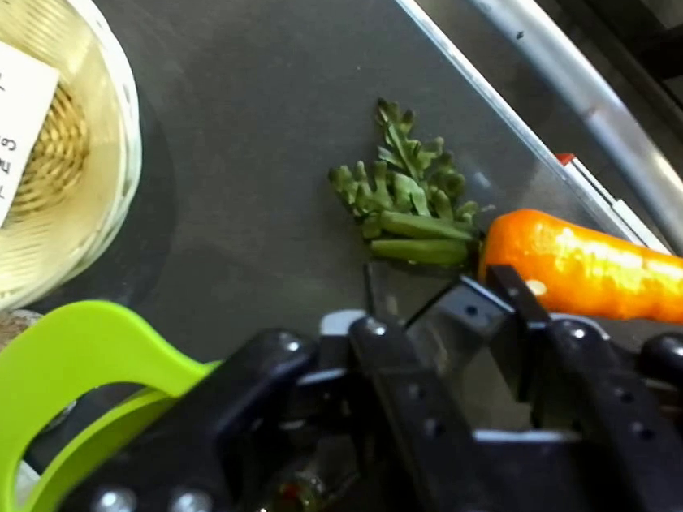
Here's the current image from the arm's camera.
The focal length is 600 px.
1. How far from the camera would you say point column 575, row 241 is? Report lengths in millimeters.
237 millimeters.
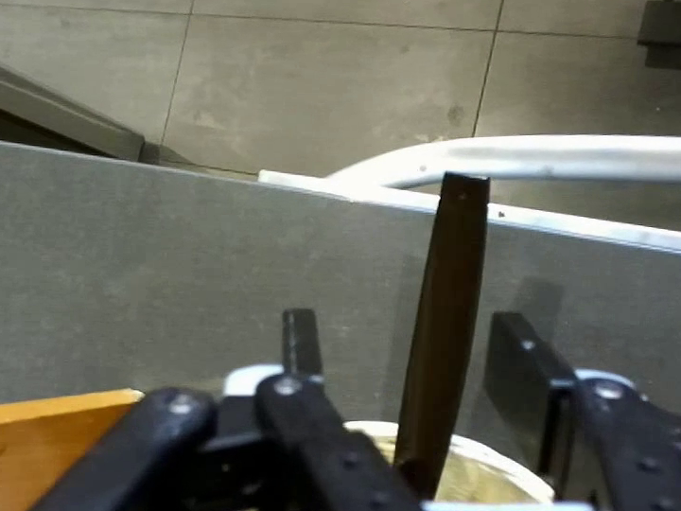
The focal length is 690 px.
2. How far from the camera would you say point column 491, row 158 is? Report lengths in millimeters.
411 millimeters.
